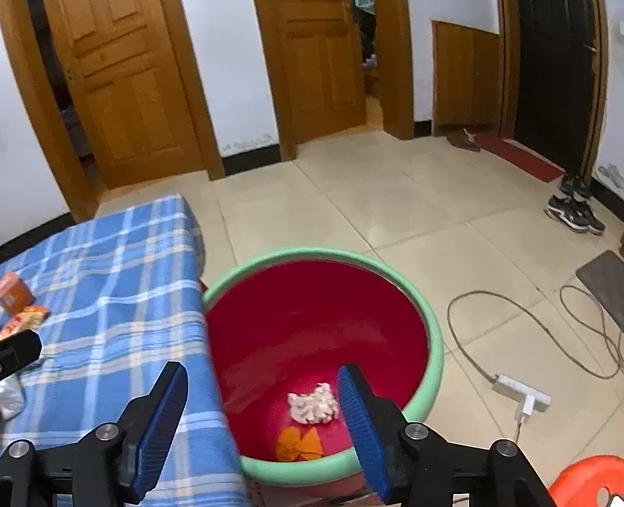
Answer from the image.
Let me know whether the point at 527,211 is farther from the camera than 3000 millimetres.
No.
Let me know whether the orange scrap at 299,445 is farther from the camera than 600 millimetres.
No.
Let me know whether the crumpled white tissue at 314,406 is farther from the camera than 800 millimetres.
No.
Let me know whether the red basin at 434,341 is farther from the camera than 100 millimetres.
Yes.
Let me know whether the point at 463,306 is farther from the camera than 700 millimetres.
Yes.
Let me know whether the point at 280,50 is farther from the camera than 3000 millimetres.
No.
